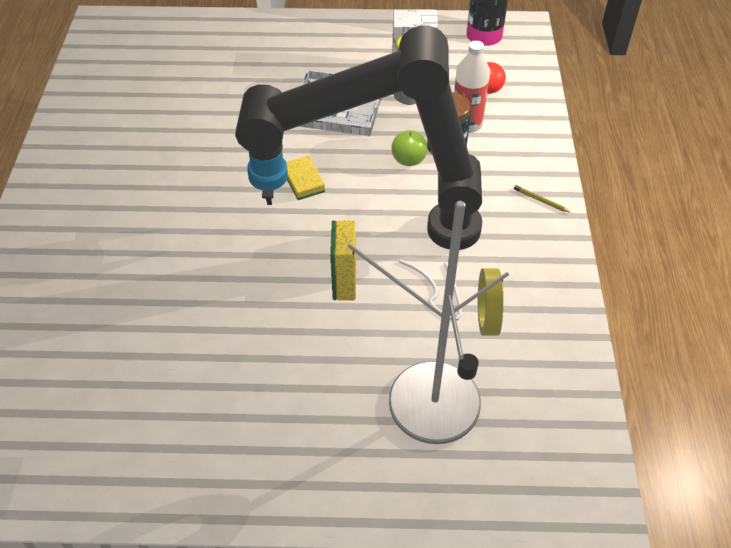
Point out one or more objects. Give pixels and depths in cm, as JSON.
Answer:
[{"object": "sponge", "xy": [304, 178], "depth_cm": 169.5}]

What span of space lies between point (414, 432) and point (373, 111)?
80.0 centimetres

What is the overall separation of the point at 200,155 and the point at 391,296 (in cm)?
54.6

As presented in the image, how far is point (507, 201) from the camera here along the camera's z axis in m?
1.687

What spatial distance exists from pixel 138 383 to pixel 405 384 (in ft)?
1.499

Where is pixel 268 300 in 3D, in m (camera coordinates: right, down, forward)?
(-0.180, 0.049, 1.533)

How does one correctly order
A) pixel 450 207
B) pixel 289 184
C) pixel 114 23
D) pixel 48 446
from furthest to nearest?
pixel 114 23
pixel 289 184
pixel 450 207
pixel 48 446

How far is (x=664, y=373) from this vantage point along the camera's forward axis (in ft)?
7.254

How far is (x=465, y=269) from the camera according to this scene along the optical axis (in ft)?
5.178

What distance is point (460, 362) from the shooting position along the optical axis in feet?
3.354

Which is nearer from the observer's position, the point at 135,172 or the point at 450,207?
the point at 450,207

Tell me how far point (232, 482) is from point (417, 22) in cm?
105.5

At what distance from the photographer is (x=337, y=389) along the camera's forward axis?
4.649ft

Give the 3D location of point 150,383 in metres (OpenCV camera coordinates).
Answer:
(-0.368, 0.188, 1.424)

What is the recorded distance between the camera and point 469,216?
1.576m

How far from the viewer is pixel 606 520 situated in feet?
4.180

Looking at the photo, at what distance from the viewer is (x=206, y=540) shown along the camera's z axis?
1.255 m

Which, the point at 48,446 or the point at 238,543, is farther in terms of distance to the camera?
the point at 48,446
